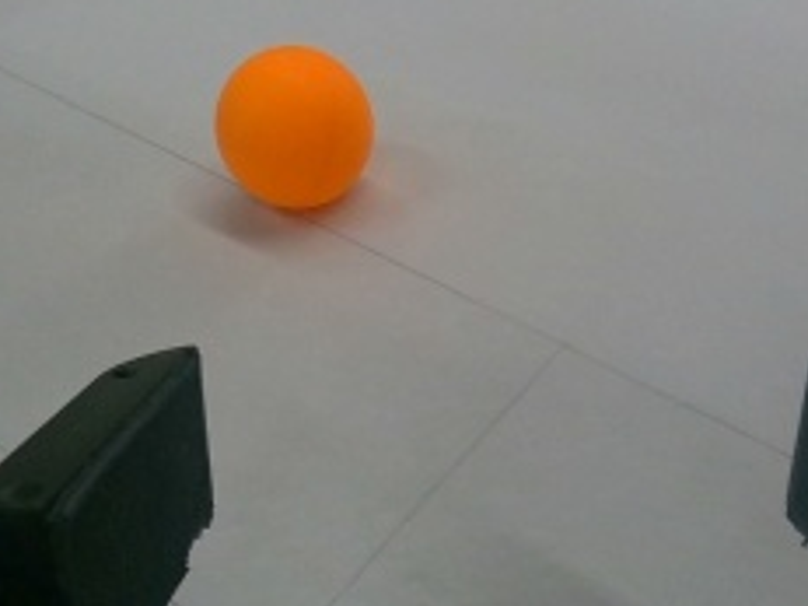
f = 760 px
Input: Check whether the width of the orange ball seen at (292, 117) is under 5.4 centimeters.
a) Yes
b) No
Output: a
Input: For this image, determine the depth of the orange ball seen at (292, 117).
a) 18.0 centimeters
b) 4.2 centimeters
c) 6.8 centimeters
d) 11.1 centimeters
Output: a
